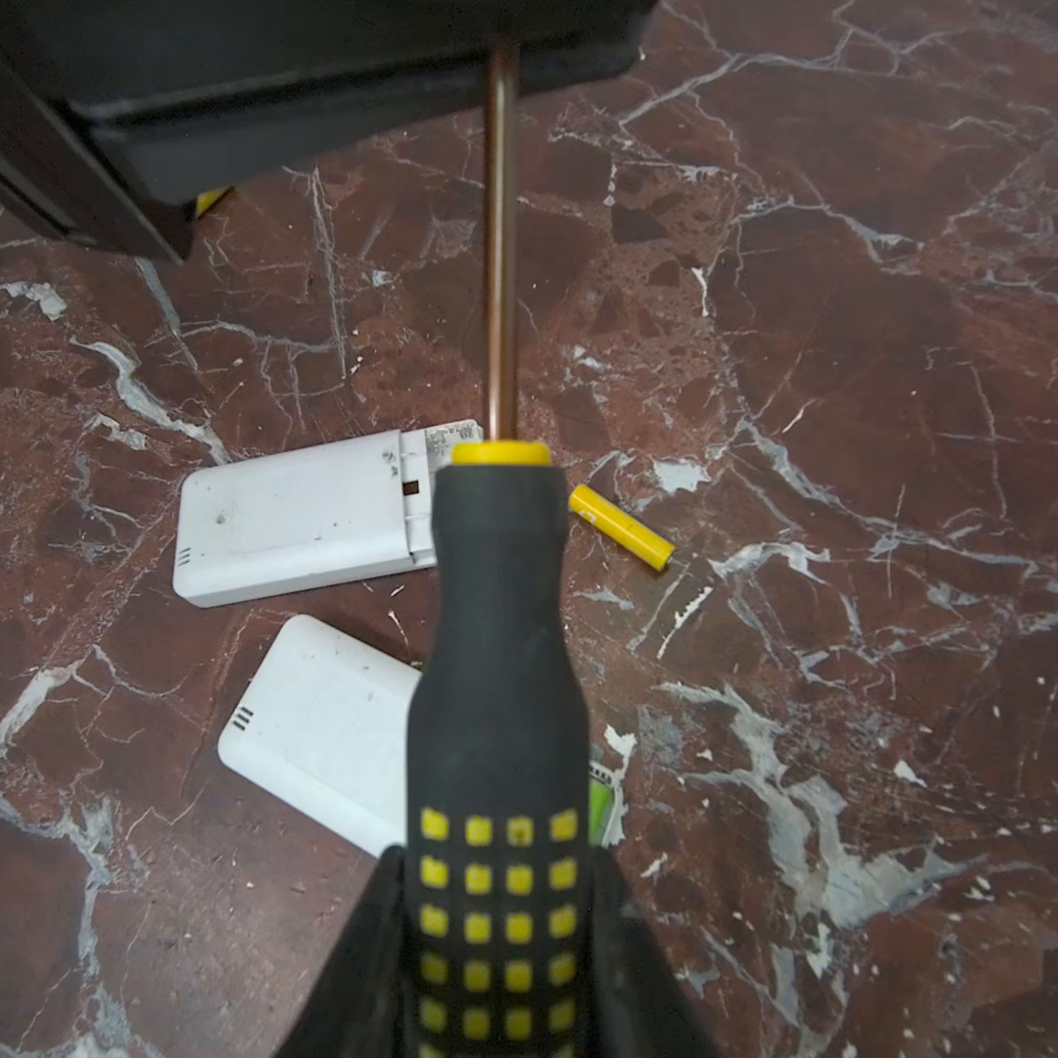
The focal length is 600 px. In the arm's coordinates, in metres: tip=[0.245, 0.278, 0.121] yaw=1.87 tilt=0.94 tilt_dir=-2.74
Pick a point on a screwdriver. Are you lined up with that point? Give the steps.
Screwdriver: pixel (497, 659)
Where the gripper would land if lowered straight down: (480, 874)
Error right in the image ≈ 0.007 m
Error up in the image ≈ 0.021 m
Image right, in the arm's axes = (cos(yaw), sin(yaw)) = (cos(1.87), sin(1.87)) = (-0.295, 0.956)
Image up, in the arm's axes = (-sin(yaw), cos(yaw)) = (-0.956, -0.295)
Move = error right × image right + error up × image up = 0.007 × (-0.295, 0.956) + 0.021 × (-0.956, -0.295) = (-0.022, 0.000) m
Target = tip + move = (0.245, 0.278) + (-0.022, 0.000) = (0.223, 0.278) m
Distance to move = √((-0.022)² + 0.000²) = 0.022 m
Lined up (within 0.02 m)? 0.022 ≥ 0.02, so no
